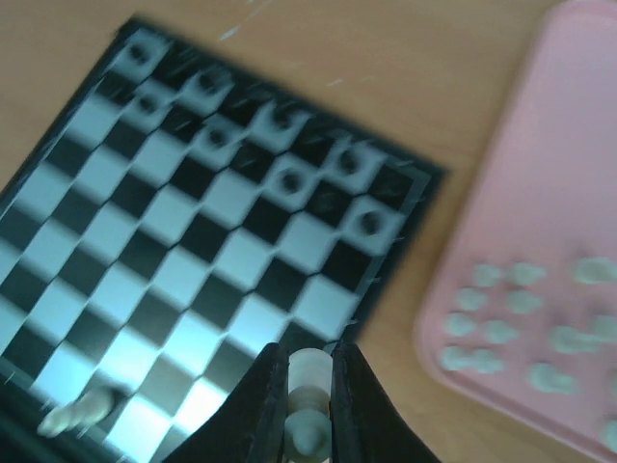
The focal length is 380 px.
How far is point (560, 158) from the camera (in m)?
0.273
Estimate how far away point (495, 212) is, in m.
0.269
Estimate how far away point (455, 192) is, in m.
0.276
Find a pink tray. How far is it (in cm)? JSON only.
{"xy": [543, 207], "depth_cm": 26.7}
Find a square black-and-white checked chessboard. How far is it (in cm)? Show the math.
Location: (196, 217)
Endpoints: (111, 384), (278, 89)
Span in pixels = sqrt((278 - 111)^2 + (384 - 89)^2) = 339 px
True span: about 23.7 cm
Distance = focal length * true span / span in pixels = 380 * 23.7 / 339 = 26.6 cm
